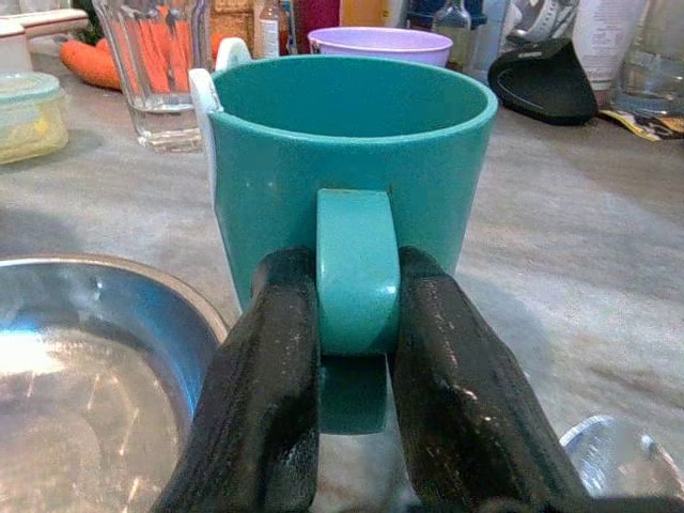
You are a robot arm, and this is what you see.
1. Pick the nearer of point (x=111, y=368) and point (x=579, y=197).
Point (x=111, y=368) sits closer.
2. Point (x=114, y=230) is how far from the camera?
Depth: 23.7 centimeters.
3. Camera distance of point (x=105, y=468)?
Estimated at 12.5 centimeters.
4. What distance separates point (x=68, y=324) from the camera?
Its depth is about 15.7 centimeters.
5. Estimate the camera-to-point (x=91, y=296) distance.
15.7 centimeters, roughly.
